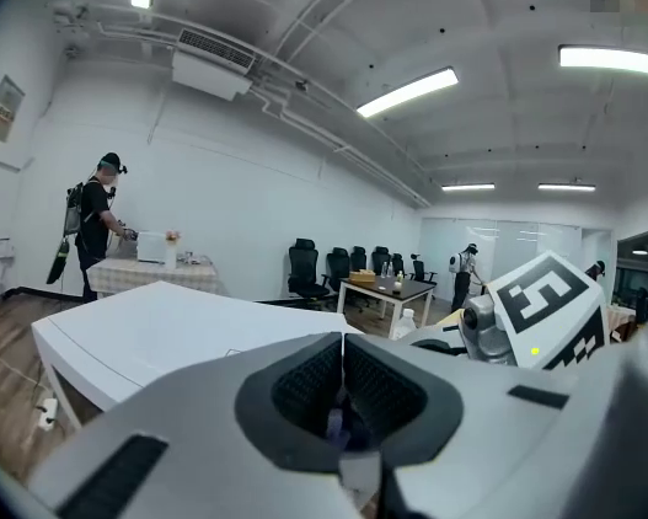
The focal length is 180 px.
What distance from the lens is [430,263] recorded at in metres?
4.76

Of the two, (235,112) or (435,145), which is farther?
(435,145)

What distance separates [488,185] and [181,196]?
5.20m

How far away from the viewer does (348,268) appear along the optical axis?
11.445 feet

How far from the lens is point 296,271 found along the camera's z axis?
282.9cm

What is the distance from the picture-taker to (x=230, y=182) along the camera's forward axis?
2.26 metres

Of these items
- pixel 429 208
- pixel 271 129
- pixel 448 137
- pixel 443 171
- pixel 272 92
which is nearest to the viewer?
pixel 272 92

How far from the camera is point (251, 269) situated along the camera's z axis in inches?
104.03

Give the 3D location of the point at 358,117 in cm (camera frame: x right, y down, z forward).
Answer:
(54.3, -241.7, 261.5)

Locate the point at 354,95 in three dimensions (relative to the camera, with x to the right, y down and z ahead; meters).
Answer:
(0.430, -2.581, 2.272)

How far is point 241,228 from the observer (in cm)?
246.5

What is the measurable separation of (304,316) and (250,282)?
2541mm

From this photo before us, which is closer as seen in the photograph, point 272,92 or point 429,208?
point 272,92

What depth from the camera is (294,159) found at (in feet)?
8.95

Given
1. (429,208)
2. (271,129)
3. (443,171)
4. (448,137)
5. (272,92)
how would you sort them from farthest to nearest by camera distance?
(429,208) → (443,171) → (448,137) → (271,129) → (272,92)

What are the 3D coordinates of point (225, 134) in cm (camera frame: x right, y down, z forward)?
(-136.0, -164.0, 206.0)

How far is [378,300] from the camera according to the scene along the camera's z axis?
3.84 meters

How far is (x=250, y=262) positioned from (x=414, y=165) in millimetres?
4250

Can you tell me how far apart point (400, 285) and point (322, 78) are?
3.03m

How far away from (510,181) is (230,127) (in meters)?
5.98

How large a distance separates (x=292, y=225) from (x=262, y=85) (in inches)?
78.69

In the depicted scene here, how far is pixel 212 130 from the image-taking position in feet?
6.39

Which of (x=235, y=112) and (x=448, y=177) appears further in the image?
(x=448, y=177)
